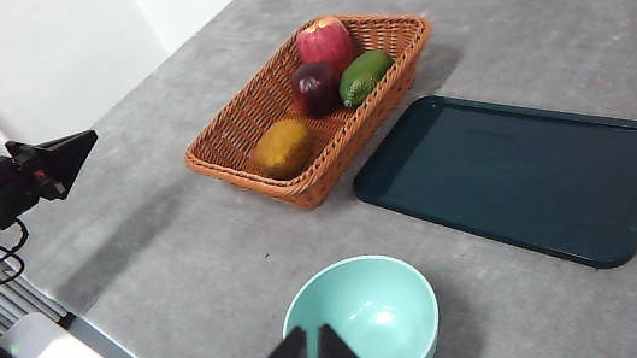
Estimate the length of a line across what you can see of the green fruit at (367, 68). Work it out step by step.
Physical span ≈ 7.3 cm
Edges: (342, 100), (382, 50)
Span in the image = sqrt((382 - 342)^2 + (100 - 50)^2) = 64 px
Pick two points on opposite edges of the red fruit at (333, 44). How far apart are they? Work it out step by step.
Physical span ≈ 7.1 cm
Edges: (299, 34), (353, 50)
Span in the image = sqrt((353 - 299)^2 + (50 - 34)^2) = 56 px
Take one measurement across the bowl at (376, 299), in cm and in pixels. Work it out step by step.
Physical span ≈ 12.1 cm
Edges: (285, 317), (437, 329)
Span in the image = sqrt((437 - 285)^2 + (329 - 317)^2) = 152 px
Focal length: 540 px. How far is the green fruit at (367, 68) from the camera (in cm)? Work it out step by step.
Distance from the camera = focal length * physical span / span in the image = 540 * 7.3 / 64 = 61.6 cm
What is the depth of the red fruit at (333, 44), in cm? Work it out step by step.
Distance from the camera = focal length * physical span / span in the image = 540 * 7.1 / 56 = 68.5 cm
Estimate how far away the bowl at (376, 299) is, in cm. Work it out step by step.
Distance from the camera = focal length * physical span / span in the image = 540 * 12.1 / 152 = 43.0 cm
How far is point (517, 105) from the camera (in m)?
0.58
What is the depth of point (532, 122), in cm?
55.1
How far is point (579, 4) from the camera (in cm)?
65.4
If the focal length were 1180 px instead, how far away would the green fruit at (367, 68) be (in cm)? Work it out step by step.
Distance from the camera = focal length * physical span / span in the image = 1180 * 7.3 / 64 = 134.6 cm
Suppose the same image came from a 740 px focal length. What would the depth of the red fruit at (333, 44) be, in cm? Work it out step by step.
Distance from the camera = focal length * physical span / span in the image = 740 * 7.1 / 56 = 93.8 cm
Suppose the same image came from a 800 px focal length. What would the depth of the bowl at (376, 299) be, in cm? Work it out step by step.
Distance from the camera = focal length * physical span / span in the image = 800 * 12.1 / 152 = 63.7 cm
